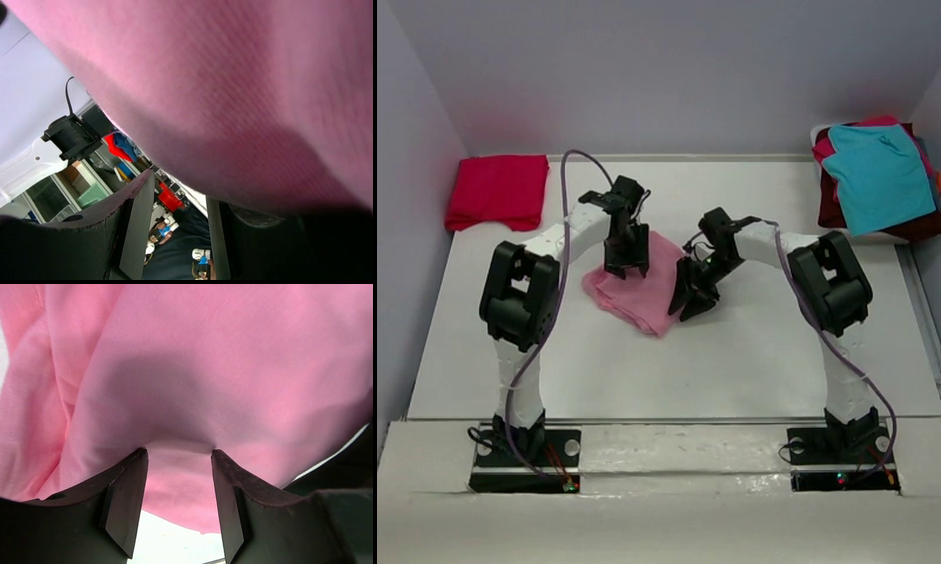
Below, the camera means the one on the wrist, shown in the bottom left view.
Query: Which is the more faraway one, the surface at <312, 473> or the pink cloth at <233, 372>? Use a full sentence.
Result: In this photo, of the surface at <312, 473> and the pink cloth at <233, 372>, the more distant one is the surface at <312, 473>.
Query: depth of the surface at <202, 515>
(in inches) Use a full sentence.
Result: Seen from the camera, the surface at <202, 515> lies at a depth of 7.5in.
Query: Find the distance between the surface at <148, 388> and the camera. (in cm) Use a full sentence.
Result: Seen from the camera, the surface at <148, 388> lies at a depth of 12.1cm.
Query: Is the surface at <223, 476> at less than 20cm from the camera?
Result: yes
